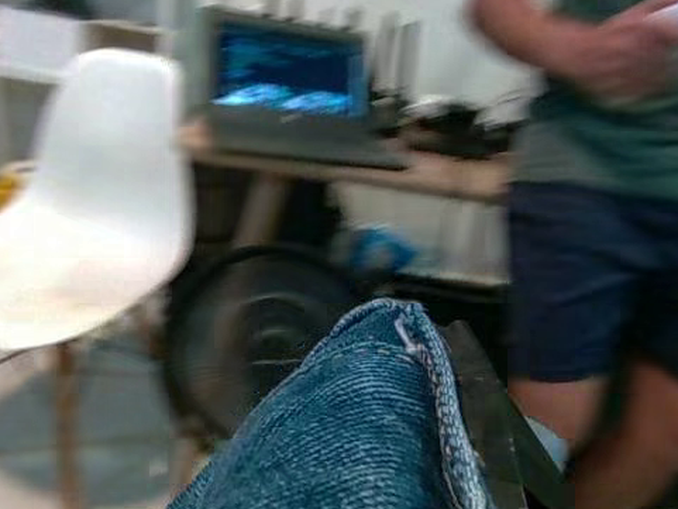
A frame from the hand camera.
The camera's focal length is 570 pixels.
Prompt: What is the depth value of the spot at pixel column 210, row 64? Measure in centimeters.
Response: 94.9 cm

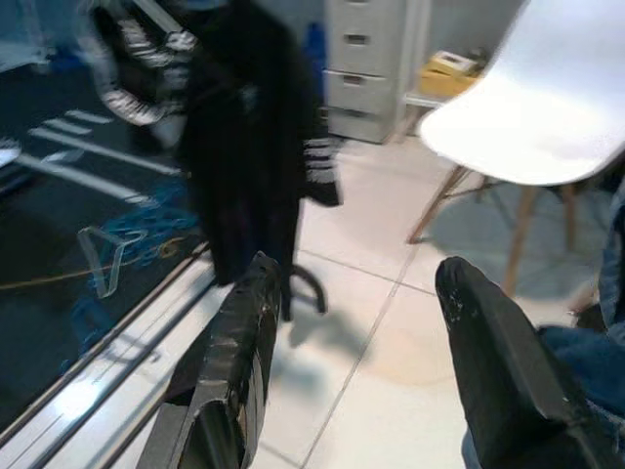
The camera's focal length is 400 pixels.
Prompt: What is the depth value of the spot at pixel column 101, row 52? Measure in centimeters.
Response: 57.0 cm

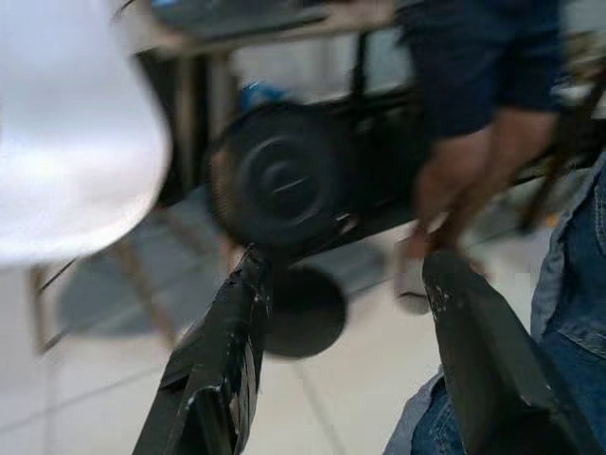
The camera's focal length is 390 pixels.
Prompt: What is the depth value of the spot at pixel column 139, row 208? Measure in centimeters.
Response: 78.1 cm

